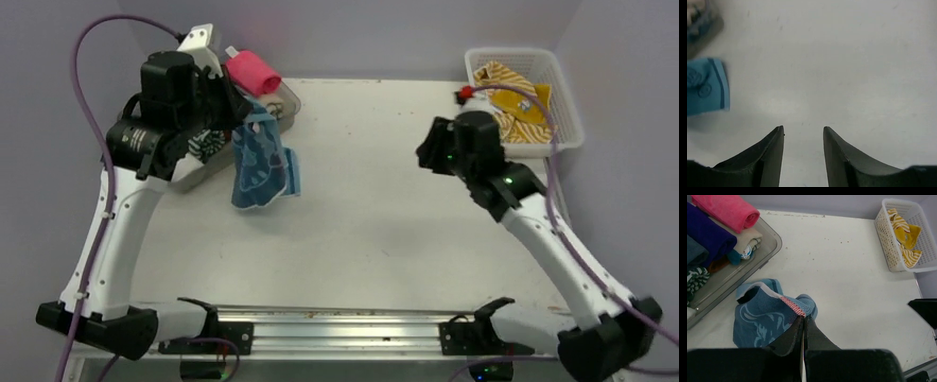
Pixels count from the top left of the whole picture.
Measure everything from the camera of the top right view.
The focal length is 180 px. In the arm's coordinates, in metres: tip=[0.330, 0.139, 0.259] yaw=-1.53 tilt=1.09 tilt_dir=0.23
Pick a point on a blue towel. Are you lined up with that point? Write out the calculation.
Blue towel: pixel (691, 89)
Going straight down, the gripper lands at: (844, 138)
Error right in the image ≈ -0.356 m
Error up in the image ≈ 0.120 m
Image right, in the arm's axes = (cos(yaw), sin(yaw)) = (cos(-1.53), sin(-1.53)) = (0.041, -0.999)
Image up, in the arm's axes = (-sin(yaw), cos(yaw)) = (0.999, 0.041)
Move = error right × image right + error up × image up = -0.356 × (0.041, -0.999) + 0.120 × (0.999, 0.041) = (0.105, 0.361) m
Target = tip + move = (0.330, 0.139) + (0.105, 0.361) = (0.435, 0.500) m
Length of the move = √(0.105² + 0.361²) = 0.376 m
Lined up (within 0.02 m)? 0.376 ≥ 0.02, so no
